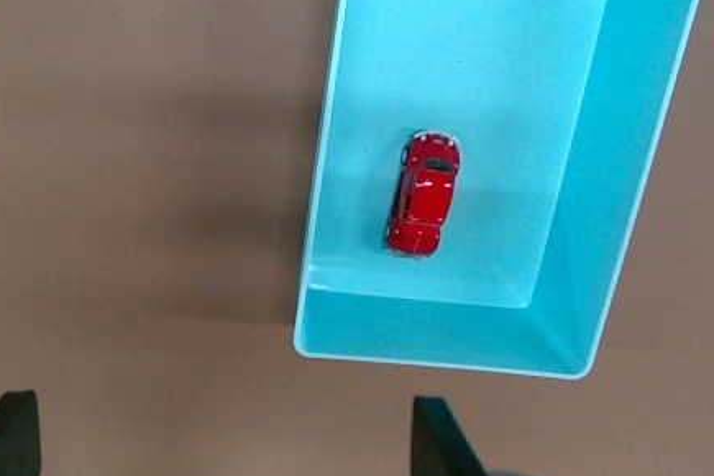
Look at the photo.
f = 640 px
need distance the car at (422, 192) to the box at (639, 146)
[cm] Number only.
16.1
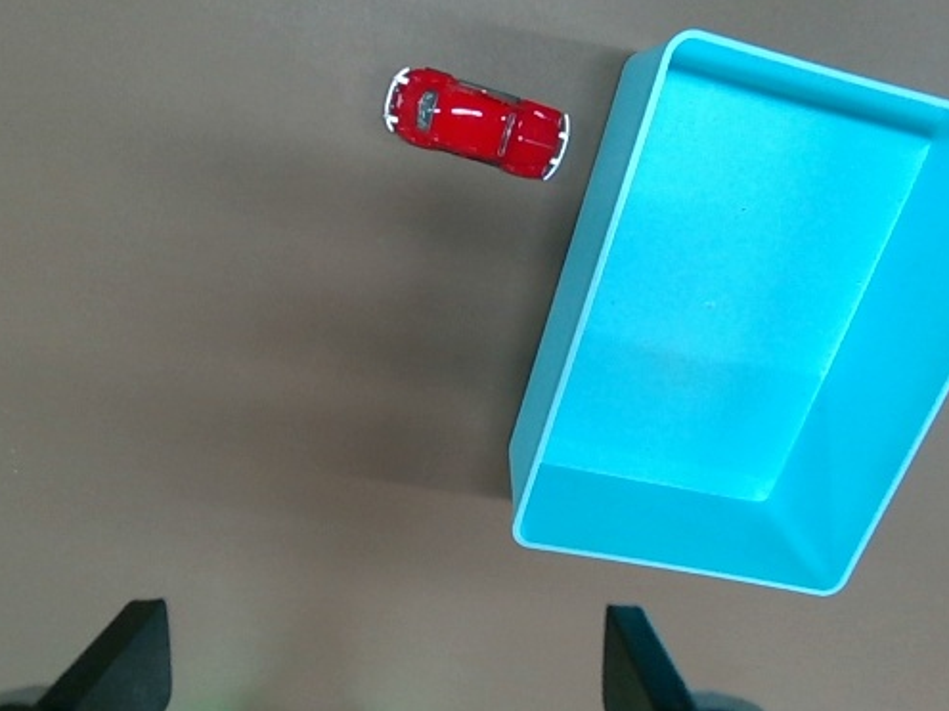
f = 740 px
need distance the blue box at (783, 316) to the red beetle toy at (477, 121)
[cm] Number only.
27.1
